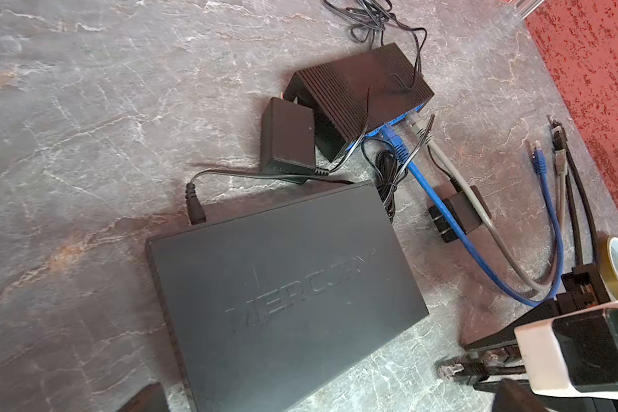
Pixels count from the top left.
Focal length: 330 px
1. Which side of the plug, left or right, should a spoon go if it must sit between the plug and the switch in the picture?
Left
2. Which side of the photo is the plug on, right or left?
Right
3. Which has less clearance from the photo's top edge, the switch or the plug?
The switch
